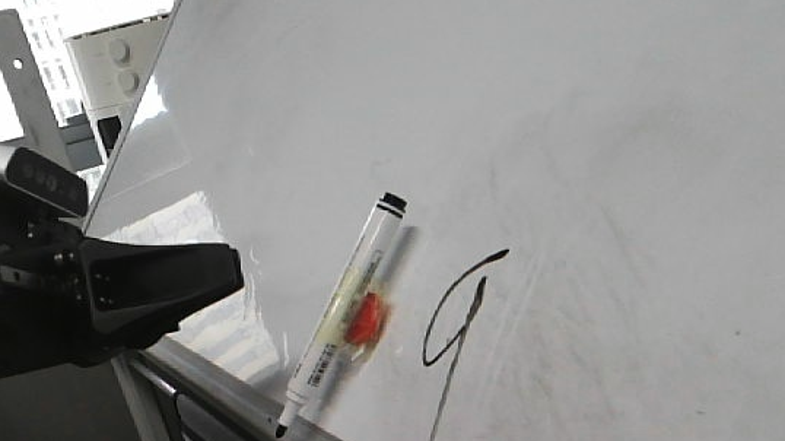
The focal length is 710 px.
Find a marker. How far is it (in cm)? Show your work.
Position in the image: (375, 240)
Endpoints: (282, 436), (396, 196)
Size in pixels = √((396 − 282)² + (436 − 196)²) = 266 px
Actual size ≈ 13.6 cm
Depth = focal length × actual size / size in pixels = 710 × 13.6 / 266 = 36.3 cm
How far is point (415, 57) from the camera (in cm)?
42.2
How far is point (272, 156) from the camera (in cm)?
53.0
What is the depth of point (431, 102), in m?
0.396
